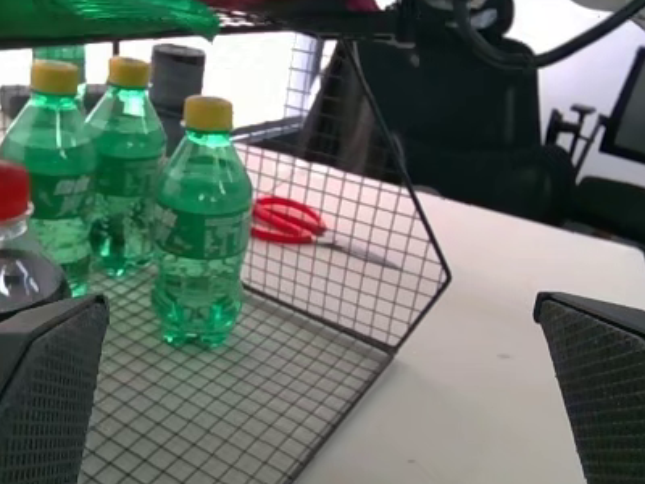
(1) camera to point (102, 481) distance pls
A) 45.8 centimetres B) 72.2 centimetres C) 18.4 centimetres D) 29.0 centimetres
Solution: D
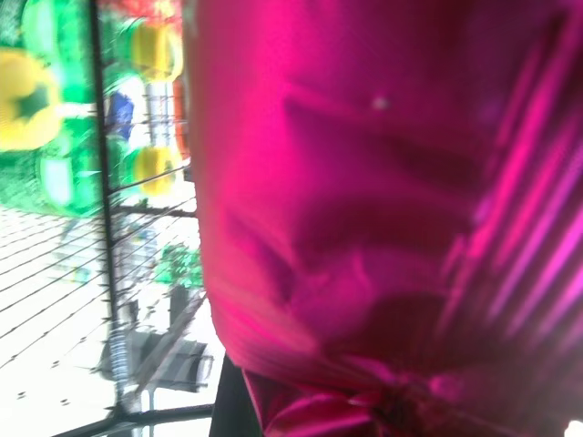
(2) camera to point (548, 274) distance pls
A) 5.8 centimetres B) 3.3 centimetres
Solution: A
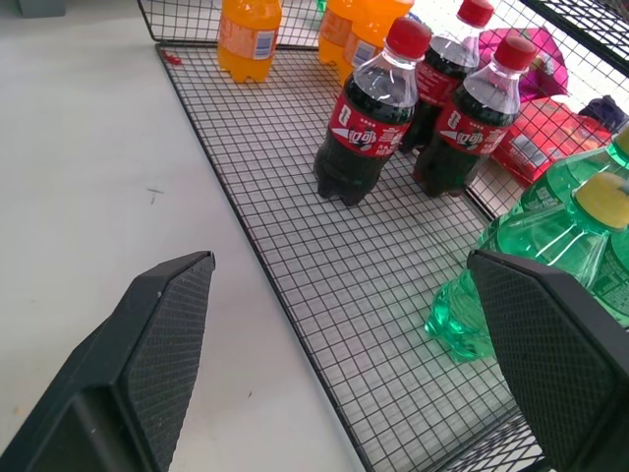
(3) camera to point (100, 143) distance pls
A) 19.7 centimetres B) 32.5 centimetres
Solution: B
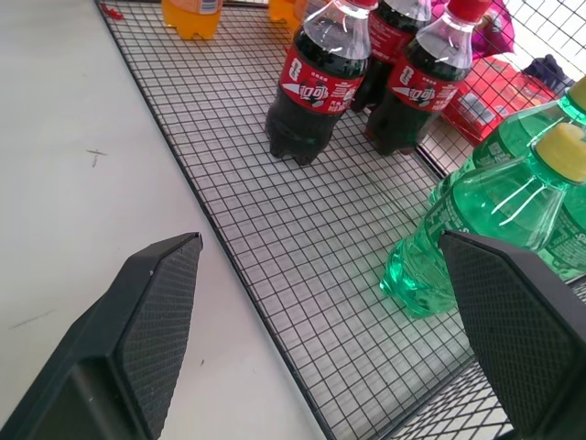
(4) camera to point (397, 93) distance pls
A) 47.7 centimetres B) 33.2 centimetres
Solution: B
